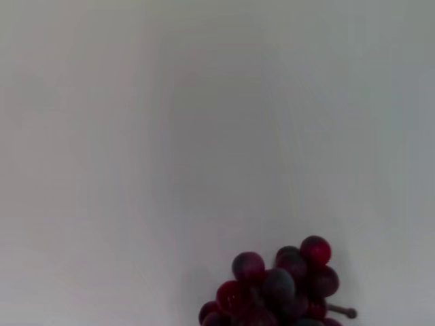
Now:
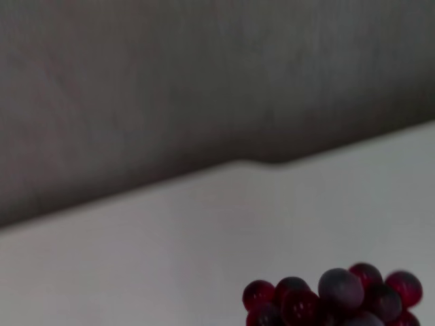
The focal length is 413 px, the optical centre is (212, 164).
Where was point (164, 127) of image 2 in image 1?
out of view
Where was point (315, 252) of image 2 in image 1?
[334, 53]
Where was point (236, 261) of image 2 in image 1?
[235, 54]
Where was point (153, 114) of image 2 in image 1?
out of view
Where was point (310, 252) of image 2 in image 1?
[328, 54]
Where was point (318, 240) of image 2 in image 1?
[340, 40]
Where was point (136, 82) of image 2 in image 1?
out of view
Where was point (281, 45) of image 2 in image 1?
out of view
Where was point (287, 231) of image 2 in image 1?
[303, 26]
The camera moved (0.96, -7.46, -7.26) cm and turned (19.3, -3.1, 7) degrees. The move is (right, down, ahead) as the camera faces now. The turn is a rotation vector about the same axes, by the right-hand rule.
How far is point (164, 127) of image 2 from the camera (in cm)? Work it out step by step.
Match in image 1: out of view, so can't triangulate
Depth by eye ≈ 43.4 cm
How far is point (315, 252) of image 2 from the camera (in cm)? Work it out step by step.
Match in image 1: (334, 53)
Lens distortion: small
With the camera's turn undone = (334, 53) rotated by (-19.3, 3.1, -7) degrees = (348, 179)
Shift in y = 179 - 252 = -73 px
Pixels from centre = 179 - 164 = 15 px
Depth = (focal length * move down - pixels from centre * move ahead) / shift = (413 * (-7.46) - 15 * (-7.26)) / (-73) = (-3080.98 - (-108.9)) / (-73) = -2972.08 / (-73) = 40.7 cm
